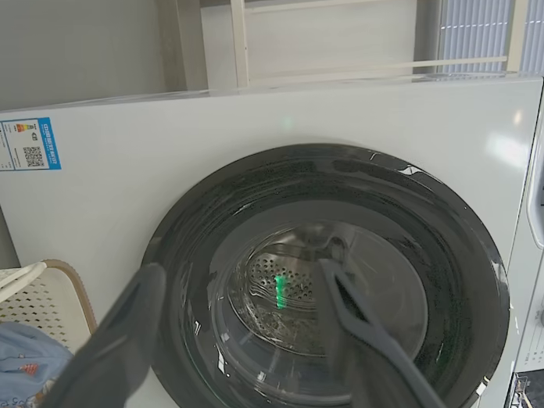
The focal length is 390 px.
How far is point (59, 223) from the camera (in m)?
0.512
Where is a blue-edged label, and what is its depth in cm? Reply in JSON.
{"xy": [19, 139], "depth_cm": 47.5}
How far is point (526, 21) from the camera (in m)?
0.971
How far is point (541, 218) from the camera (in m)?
0.413
